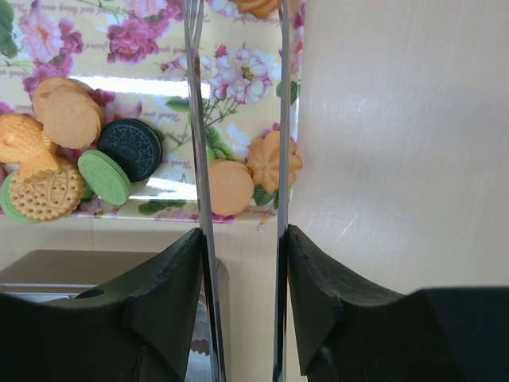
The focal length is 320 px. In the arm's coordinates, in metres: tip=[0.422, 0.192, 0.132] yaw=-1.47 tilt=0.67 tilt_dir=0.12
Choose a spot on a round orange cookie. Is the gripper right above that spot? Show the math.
Round orange cookie: at (232, 187)
Spot straight below the gripper: (251, 198)
Gap right in the image ≈ -0.012 m
Gap up in the image ≈ 0.008 m
Image right, in the arm's axes = (cos(yaw), sin(yaw)) = (cos(-1.47), sin(-1.47)) = (0.101, -0.995)
Image up, in the arm's axes = (-sin(yaw), cos(yaw)) = (0.995, 0.101)
Move = gap right * image right + gap up * image up = -0.012 * (0.101, -0.995) + 0.008 * (0.995, 0.101) = (0.007, 0.013) m
Target = tip + move = (0.422, 0.192) + (0.007, 0.013) = (0.429, 0.205) m
Length of the move = sqrt(0.007^2 + 0.013^2) = 0.015 m
Lined up (within 0.02 m)? 0.015 < 0.02, so yes
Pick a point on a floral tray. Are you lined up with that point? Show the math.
Floral tray: at (121, 47)
Spot straight below the gripper: (251, 198)
Gap right in the image ≈ -0.088 m
Gap up in the image ≈ 0.106 m
Image right, in the arm's axes = (cos(yaw), sin(yaw)) = (cos(-1.47), sin(-1.47)) = (0.101, -0.995)
Image up, in the arm's axes = (-sin(yaw), cos(yaw)) = (0.995, 0.101)
Move = gap right * image right + gap up * image up = -0.088 * (0.101, -0.995) + 0.106 * (0.995, 0.101) = (0.097, 0.098) m
Target = tip + move = (0.422, 0.192) + (0.097, 0.098) = (0.519, 0.290) m
Length of the move = sqrt(0.097^2 + 0.098^2) = 0.138 m
Lined up (within 0.02 m)? 0.138 >= 0.02, so no
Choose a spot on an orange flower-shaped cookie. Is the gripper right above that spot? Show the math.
Orange flower-shaped cookie: at (264, 149)
Spot straight below the gripper: (251, 198)
Gap right in the image ≈ 0.011 m
Gap up in the image ≈ 0.035 m
Image right, in the arm's axes = (cos(yaw), sin(yaw)) = (cos(-1.47), sin(-1.47)) = (0.101, -0.995)
Image up, in the arm's axes = (-sin(yaw), cos(yaw)) = (0.995, 0.101)
Move = gap right * image right + gap up * image up = 0.011 * (0.101, -0.995) + 0.035 * (0.995, 0.101) = (0.036, -0.007) m
Target = tip + move = (0.422, 0.192) + (0.036, -0.007) = (0.458, 0.185) m
Length of the move = sqrt(0.036^2 + (-0.007)^2) = 0.037 m
Lined up (within 0.02 m)? 0.037 >= 0.02, so no
